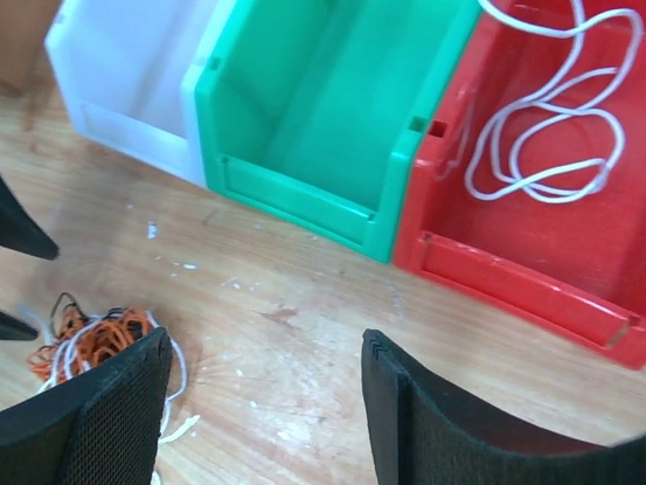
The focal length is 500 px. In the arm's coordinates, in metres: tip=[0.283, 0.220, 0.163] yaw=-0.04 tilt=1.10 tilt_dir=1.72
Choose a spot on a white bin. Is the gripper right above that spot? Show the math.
White bin: at (129, 47)
Going straight down, the gripper lands at: (368, 361)
Error right in the picture: about -0.156 m
Error up in the picture: about 0.217 m
Picture right, in the arm's axes = (cos(yaw), sin(yaw)) = (cos(-0.04), sin(-0.04)) = (0.999, -0.040)
Picture up, in the arm's axes = (-sin(yaw), cos(yaw)) = (0.040, 0.999)
Move = error right * picture right + error up * picture up = -0.156 * (0.999, -0.040) + 0.217 * (0.040, 0.999) = (-0.147, 0.223) m
Goal = tip + move = (0.283, 0.220) + (-0.147, 0.223) = (0.136, 0.443) m
Distance to move = sqrt((-0.147)^2 + 0.223^2) = 0.267 m
Lined up (within 0.02 m)? 0.267 >= 0.02, so no
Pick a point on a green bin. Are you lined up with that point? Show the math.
Green bin: at (327, 73)
Going straight down, the gripper lands at: (368, 361)
Error right in the picture: about -0.019 m
Error up in the picture: about 0.182 m
Picture right, in the arm's axes = (cos(yaw), sin(yaw)) = (cos(-0.04), sin(-0.04)) = (0.999, -0.040)
Picture up, in the arm's axes = (-sin(yaw), cos(yaw)) = (0.040, 0.999)
Move = error right * picture right + error up * picture up = -0.019 * (0.999, -0.040) + 0.182 * (0.040, 0.999) = (-0.012, 0.183) m
Goal = tip + move = (0.283, 0.220) + (-0.012, 0.183) = (0.271, 0.403) m
Distance to move = sqrt((-0.012)^2 + 0.183^2) = 0.183 m
Lined up (within 0.02 m)? 0.183 >= 0.02, so no
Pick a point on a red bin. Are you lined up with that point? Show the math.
Red bin: at (606, 265)
Going straight down, the gripper lands at: (368, 361)
Error right in the picture: about 0.123 m
Error up in the picture: about 0.046 m
Picture right, in the arm's axes = (cos(yaw), sin(yaw)) = (cos(-0.04), sin(-0.04)) = (0.999, -0.040)
Picture up, in the arm's axes = (-sin(yaw), cos(yaw)) = (0.040, 0.999)
Move = error right * picture right + error up * picture up = 0.123 * (0.999, -0.040) + 0.046 * (0.040, 0.999) = (0.125, 0.041) m
Goal = tip + move = (0.283, 0.220) + (0.125, 0.041) = (0.408, 0.261) m
Distance to move = sqrt(0.125^2 + 0.041^2) = 0.132 m
Lined up (within 0.02 m)? 0.132 >= 0.02, so no
